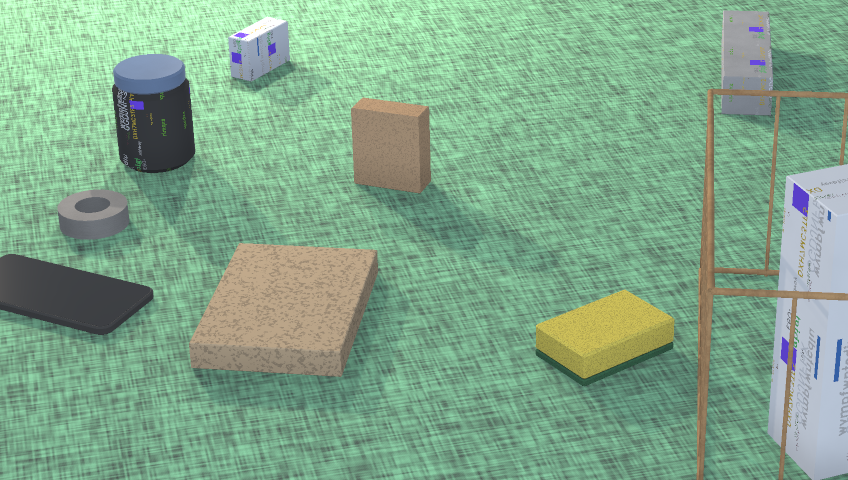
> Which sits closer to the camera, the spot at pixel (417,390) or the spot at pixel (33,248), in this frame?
The spot at pixel (417,390)
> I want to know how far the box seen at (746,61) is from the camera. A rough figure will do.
About 1.9 metres
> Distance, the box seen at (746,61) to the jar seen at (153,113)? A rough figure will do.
About 0.6 metres
